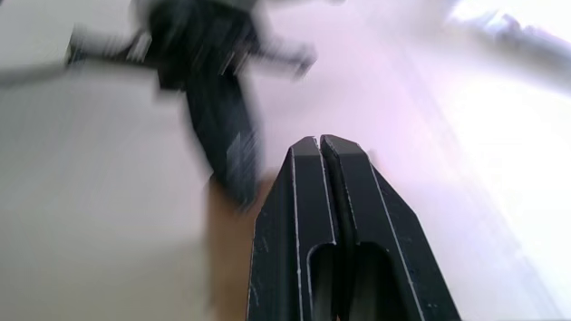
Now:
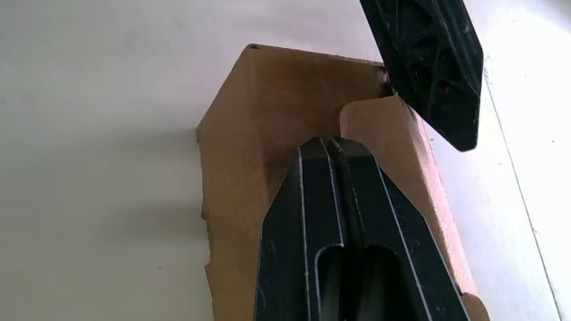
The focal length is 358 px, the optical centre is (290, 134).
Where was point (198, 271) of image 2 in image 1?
out of view
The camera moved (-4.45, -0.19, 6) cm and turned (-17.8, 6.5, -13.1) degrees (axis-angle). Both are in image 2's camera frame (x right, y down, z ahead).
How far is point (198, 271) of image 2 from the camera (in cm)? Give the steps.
Match in image 1: out of view, so can't triangulate
Depth ≈ 12.7 cm
